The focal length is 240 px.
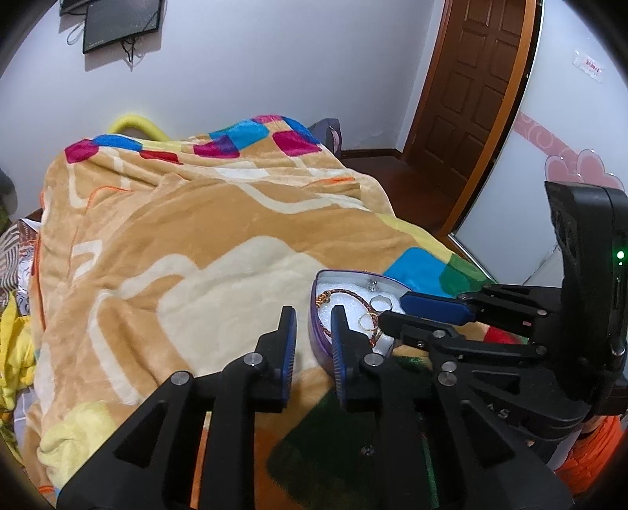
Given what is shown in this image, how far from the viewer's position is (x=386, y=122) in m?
1.737

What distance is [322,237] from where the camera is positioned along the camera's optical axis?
0.289 meters

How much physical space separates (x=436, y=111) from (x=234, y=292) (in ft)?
6.636

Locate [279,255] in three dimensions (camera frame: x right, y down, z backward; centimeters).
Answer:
(-3.8, 0.3, -25.8)

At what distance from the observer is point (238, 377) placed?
0.069 m

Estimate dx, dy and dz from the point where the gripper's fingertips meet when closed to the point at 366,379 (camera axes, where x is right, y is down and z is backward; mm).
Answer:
(19, 10, 55)

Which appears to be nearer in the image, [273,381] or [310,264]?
[273,381]

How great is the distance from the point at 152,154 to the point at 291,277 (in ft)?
1.560

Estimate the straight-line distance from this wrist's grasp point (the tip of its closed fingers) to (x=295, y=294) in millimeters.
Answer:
100

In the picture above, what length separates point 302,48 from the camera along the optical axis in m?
0.996

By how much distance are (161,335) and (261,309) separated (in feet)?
0.314

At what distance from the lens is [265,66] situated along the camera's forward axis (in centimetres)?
99.6

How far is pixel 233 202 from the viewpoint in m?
0.279

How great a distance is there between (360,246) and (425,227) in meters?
1.245

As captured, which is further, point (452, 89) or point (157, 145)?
point (452, 89)

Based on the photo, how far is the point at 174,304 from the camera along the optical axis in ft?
0.641

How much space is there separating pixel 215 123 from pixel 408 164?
1.651 metres

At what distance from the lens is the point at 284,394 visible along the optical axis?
0.233 feet

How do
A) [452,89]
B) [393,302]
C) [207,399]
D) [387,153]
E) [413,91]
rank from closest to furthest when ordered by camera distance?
[207,399] < [393,302] < [452,89] < [413,91] < [387,153]

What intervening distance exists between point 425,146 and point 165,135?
1.891 m

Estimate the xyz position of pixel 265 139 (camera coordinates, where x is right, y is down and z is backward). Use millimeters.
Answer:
(-129, -303, -586)

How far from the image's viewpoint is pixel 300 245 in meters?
0.275

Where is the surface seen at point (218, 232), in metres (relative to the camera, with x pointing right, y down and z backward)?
(-0.104, -0.022, -0.247)

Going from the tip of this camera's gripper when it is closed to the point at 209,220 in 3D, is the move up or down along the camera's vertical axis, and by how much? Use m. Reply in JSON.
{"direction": "up", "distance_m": 0.072}

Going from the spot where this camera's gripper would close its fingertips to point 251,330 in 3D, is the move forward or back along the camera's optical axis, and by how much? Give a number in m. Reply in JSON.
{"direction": "forward", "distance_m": 0.065}

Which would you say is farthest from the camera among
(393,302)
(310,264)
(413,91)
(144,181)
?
(413,91)

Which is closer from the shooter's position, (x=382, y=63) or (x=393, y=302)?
(x=393, y=302)
